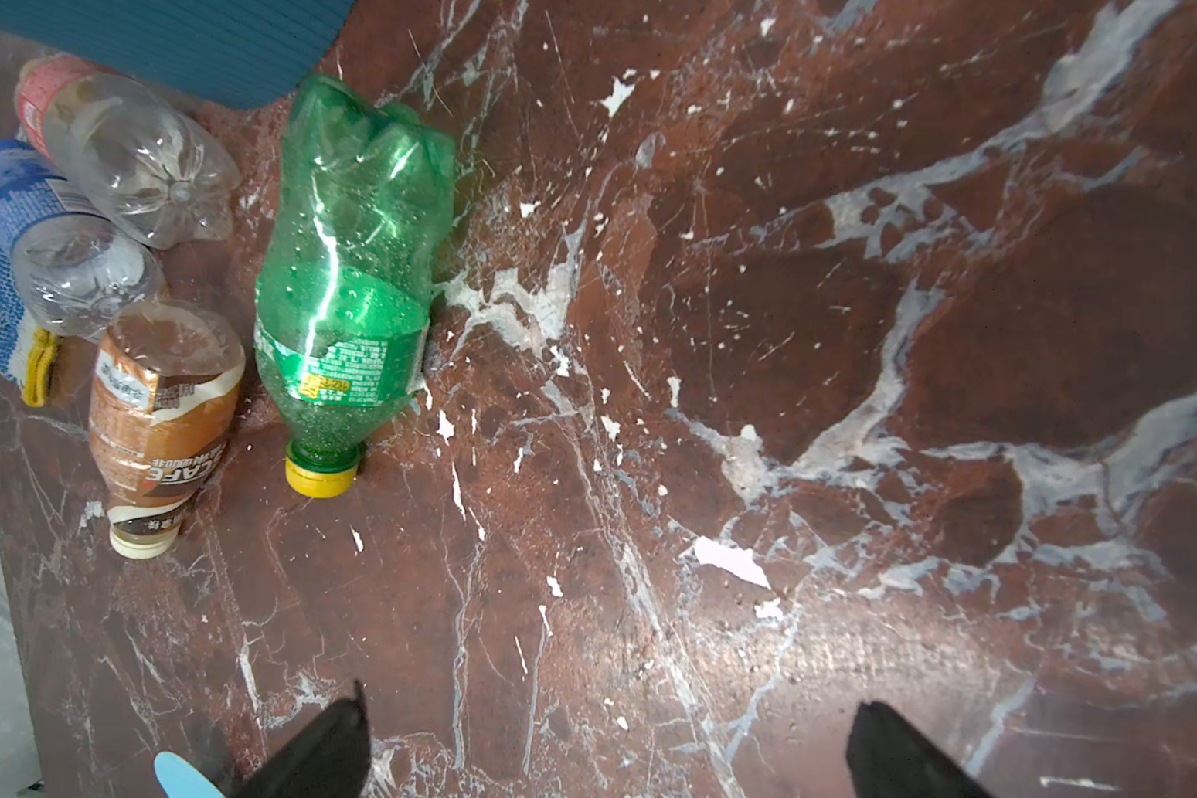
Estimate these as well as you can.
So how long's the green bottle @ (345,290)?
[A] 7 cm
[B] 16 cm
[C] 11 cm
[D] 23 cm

[B]

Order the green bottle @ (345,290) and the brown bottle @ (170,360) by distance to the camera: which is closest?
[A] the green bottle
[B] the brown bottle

[A]

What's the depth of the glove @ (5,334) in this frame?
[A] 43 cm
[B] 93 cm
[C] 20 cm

[A]

